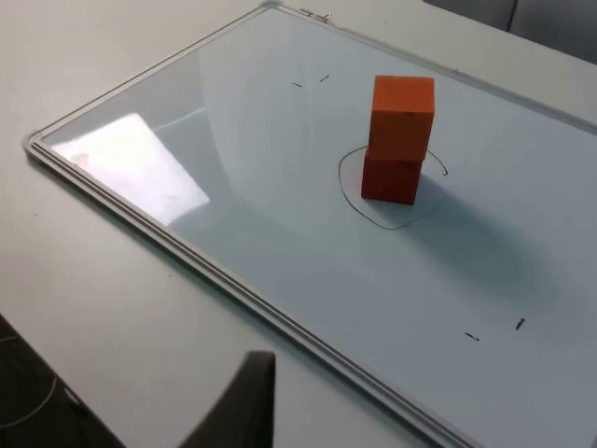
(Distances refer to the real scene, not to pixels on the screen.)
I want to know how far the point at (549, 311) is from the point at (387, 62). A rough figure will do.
Roughly 37cm in a straight line.
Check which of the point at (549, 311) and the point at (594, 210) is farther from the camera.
The point at (594, 210).
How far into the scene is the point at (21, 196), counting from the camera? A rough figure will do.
Around 54cm.
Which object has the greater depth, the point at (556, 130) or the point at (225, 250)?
The more distant is the point at (556, 130).
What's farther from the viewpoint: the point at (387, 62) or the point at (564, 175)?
I think the point at (387, 62).
